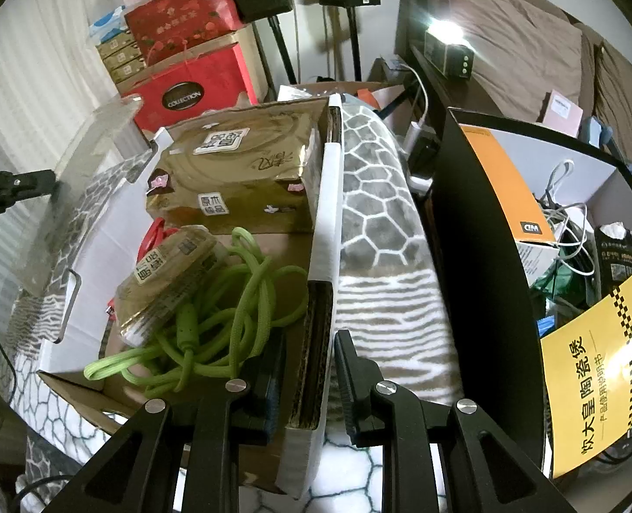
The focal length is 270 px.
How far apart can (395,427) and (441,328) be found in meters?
0.10

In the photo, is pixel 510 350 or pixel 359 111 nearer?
pixel 510 350

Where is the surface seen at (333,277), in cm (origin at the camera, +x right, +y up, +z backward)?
(0.7, -0.8, -10.6)

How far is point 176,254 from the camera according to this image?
13.0cm

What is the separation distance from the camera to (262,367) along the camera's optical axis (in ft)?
0.28

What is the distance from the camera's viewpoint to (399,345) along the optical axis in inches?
5.58

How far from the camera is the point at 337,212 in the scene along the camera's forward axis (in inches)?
4.78

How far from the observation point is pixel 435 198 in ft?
0.85

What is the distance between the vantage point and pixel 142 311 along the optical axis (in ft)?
0.36

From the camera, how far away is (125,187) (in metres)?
0.18

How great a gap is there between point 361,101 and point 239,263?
23.12 inches

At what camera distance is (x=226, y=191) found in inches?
6.40

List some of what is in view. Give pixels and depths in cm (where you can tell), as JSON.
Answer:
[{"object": "green cable", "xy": [211, 321]}, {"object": "white cardboard box", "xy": [327, 221], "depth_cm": 11.6}, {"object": "smaller wrapped packet", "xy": [168, 273], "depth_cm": 12.3}, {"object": "gold packet", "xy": [229, 173], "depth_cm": 15.8}, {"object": "black open box", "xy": [490, 247], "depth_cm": 13.7}]

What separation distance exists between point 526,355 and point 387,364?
0.252ft

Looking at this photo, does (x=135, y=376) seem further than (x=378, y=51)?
No

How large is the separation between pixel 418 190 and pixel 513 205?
0.33 meters

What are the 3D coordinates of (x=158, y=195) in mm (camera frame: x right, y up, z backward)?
(-119, 47, -174)

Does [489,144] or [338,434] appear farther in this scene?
[489,144]
